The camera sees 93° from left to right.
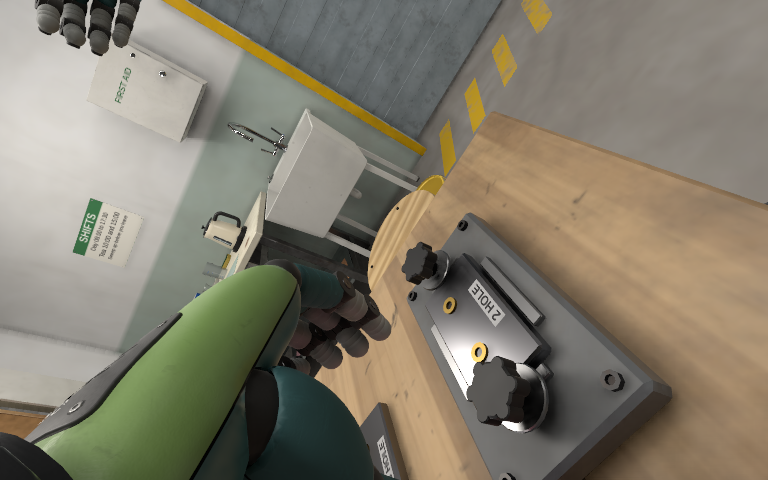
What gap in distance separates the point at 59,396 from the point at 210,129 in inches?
73.85

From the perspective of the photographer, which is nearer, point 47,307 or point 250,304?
point 250,304

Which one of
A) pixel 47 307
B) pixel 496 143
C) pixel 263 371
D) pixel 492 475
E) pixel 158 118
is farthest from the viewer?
pixel 47 307

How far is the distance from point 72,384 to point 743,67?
3.588m

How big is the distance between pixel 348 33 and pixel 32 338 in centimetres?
299.8

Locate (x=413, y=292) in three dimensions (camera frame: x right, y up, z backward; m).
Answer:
(0.034, -0.060, -0.422)

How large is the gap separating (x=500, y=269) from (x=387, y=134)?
90.50 inches

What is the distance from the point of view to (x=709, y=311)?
0.217 m

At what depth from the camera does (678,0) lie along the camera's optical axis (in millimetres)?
1345

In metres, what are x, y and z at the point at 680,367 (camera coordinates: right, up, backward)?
(0.176, -0.076, -0.218)

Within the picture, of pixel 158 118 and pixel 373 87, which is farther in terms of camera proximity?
pixel 373 87

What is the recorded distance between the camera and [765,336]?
0.193 m

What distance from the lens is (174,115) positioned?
2.024m

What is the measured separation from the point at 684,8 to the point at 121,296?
135.06 inches

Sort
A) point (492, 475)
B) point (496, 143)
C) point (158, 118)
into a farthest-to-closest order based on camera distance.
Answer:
point (158, 118) > point (496, 143) > point (492, 475)

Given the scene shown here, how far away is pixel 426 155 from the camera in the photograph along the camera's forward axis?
101.87 inches

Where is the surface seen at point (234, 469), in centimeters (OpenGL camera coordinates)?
(-3.0, -4.7, -7.5)

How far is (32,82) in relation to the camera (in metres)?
1.929

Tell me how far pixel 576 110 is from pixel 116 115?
7.879 feet

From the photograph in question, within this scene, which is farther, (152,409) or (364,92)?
(364,92)

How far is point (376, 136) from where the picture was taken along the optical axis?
249.9 cm

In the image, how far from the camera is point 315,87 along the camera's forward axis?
225.4 centimetres

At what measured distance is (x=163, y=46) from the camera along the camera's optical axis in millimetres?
1990
